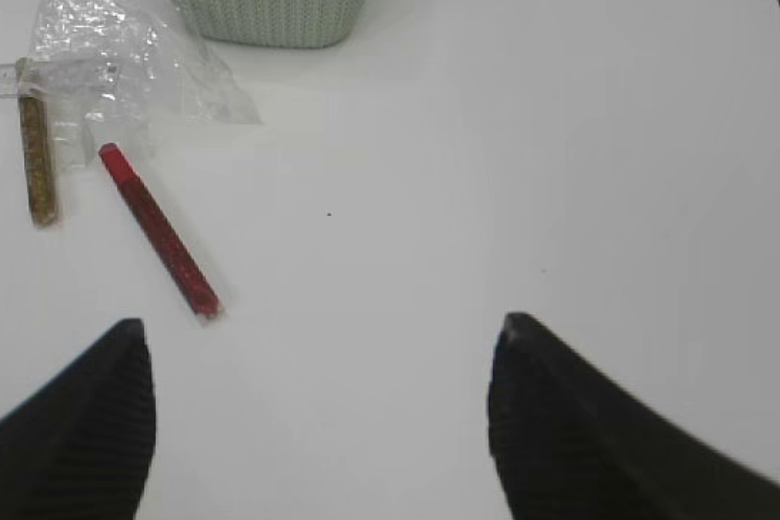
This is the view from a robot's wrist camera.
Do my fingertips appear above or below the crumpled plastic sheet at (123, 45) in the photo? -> below
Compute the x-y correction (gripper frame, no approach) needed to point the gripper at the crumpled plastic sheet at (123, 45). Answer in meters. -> 0.127 meters to the left; 0.036 meters down
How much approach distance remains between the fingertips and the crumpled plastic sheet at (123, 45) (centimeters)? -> 38.3 centimeters
